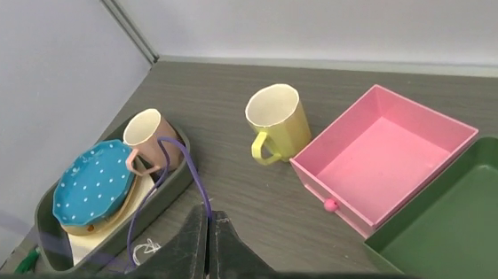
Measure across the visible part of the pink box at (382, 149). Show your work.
Actual size ≈ 17.7 cm
Edge pixels: (324, 202), (428, 109)
Size in pixels = sqrt((428 - 324)^2 + (202 - 109)^2) = 140 px
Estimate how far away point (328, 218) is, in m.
0.50
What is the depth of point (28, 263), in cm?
72.8
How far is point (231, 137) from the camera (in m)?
0.68
